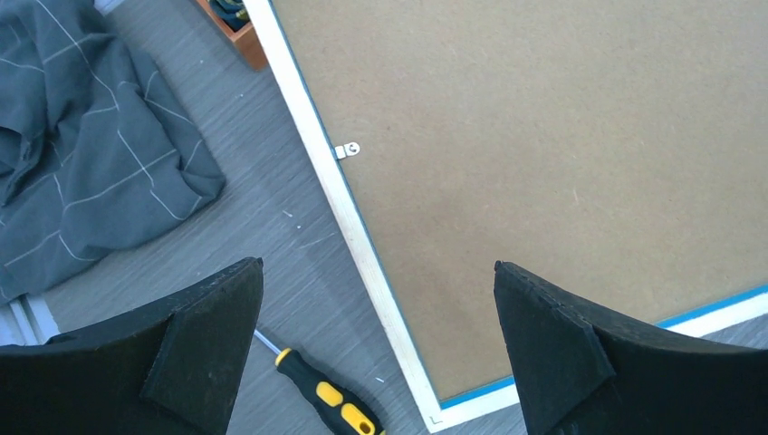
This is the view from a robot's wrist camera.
Q: Along the approach vector, what's the offset from the TCP to the board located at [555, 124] in m? No need to be exact.
A: 0.13
Q: How much do the fingers need to go left or right to get in line with the board in m? No need to be exact.
A: right by 0.12
Q: fingers to the screwdriver how far
Answer in m. No need to be exact.
A: 0.18
